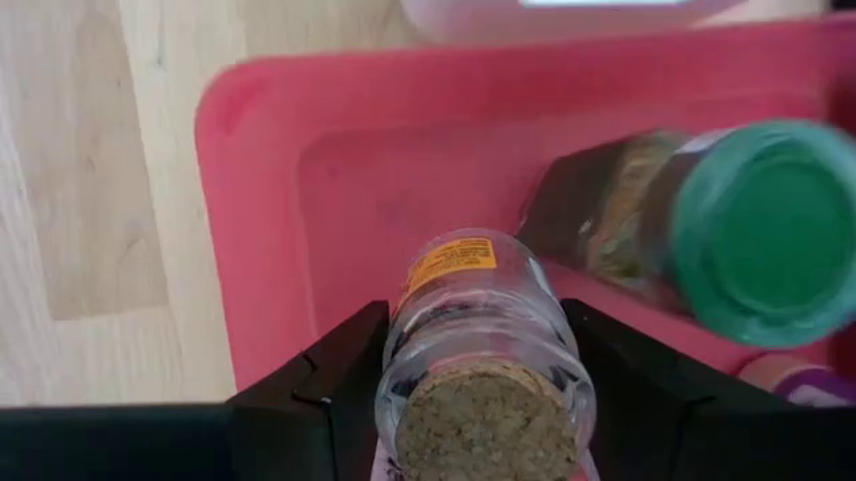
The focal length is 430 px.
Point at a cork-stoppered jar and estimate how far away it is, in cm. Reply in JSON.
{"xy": [478, 360], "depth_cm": 6.6}
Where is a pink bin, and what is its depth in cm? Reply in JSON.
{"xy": [335, 147], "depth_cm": 18.4}
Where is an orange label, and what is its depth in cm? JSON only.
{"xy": [448, 257], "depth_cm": 9.7}
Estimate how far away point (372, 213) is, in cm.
18.7
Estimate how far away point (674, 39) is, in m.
0.19
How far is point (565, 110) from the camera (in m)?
0.19
